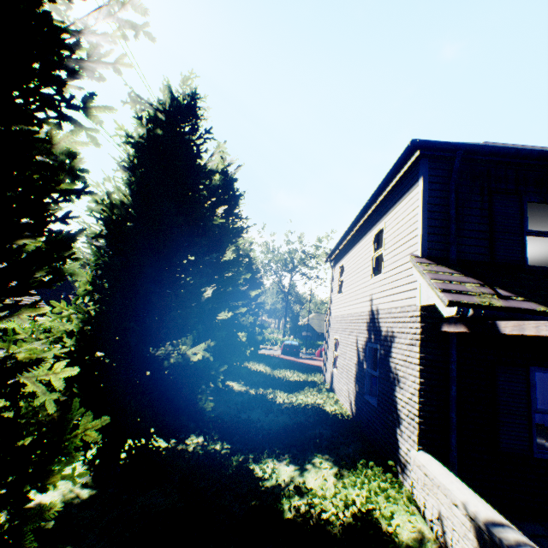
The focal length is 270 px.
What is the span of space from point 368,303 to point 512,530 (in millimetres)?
5950

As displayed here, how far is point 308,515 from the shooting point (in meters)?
4.82

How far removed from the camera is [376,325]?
7.80 m

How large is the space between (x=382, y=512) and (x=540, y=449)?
3.77 m

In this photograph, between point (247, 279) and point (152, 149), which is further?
point (247, 279)

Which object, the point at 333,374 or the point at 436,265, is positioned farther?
the point at 333,374

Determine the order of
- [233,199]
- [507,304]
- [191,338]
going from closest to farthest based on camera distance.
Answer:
[507,304]
[191,338]
[233,199]

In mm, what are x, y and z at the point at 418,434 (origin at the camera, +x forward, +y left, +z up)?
(5070, -2670, -2971)

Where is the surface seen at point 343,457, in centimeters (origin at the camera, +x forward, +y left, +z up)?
(618, -157, -414)

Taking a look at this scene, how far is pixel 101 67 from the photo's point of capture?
3.67m

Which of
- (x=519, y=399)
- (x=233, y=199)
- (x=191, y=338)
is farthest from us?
(x=233, y=199)

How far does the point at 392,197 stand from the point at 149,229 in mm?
6545

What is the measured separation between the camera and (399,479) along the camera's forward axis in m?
5.50

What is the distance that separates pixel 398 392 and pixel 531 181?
5388 millimetres

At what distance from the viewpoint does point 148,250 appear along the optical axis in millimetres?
6938

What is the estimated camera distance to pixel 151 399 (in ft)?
23.0

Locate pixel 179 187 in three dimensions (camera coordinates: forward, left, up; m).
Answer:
(7.69, 2.65, 2.44)

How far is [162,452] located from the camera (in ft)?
21.1

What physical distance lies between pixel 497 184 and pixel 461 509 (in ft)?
19.8

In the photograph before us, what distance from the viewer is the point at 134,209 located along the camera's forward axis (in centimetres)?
649

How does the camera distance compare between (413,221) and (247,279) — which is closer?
(413,221)

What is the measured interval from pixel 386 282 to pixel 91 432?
6851mm

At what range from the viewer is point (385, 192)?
7.73 meters
